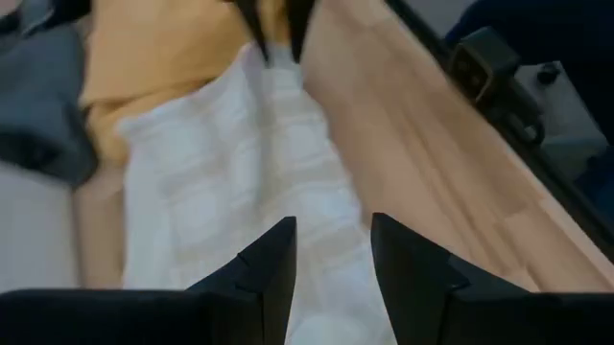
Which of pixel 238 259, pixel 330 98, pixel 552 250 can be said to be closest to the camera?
pixel 238 259

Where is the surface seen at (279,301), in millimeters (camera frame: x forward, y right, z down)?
(72, -7, 29)

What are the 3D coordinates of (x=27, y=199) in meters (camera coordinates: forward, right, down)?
(0.307, -0.282, 0.024)

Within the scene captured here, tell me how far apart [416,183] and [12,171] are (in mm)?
396

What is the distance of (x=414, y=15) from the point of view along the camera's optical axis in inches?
13.16

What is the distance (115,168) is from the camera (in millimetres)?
363

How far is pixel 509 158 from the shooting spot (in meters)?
0.264

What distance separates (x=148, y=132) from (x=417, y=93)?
29.2cm

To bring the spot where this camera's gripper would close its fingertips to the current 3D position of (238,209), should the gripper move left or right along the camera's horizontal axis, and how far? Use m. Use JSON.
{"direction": "left", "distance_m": 0.079}

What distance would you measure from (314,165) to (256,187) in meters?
0.060

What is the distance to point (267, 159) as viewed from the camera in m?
0.312

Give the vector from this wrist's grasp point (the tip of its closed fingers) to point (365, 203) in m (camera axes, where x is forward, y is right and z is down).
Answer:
(0.171, 0.040, 0.006)

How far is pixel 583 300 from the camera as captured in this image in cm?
3.5

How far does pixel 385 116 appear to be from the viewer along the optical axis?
0.996 feet

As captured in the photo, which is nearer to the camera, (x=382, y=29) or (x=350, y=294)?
(x=350, y=294)

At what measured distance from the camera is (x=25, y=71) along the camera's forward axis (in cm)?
38.9

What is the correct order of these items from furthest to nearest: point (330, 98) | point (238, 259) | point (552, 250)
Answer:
point (330, 98), point (552, 250), point (238, 259)

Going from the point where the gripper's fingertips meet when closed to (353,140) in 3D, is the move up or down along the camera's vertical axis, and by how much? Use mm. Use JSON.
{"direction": "up", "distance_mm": 54}

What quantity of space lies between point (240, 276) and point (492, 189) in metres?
0.258

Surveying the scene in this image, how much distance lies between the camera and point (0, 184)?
29.1 cm

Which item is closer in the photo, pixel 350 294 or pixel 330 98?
pixel 350 294

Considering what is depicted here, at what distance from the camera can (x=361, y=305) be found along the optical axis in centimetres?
23.9

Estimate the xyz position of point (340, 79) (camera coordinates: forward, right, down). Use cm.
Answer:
(33.0, 3.2, -10.3)

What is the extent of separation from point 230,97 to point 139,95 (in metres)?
0.122

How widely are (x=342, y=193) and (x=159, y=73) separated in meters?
0.258

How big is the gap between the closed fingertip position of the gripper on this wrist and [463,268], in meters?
0.050

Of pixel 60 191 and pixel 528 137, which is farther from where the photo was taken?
pixel 60 191
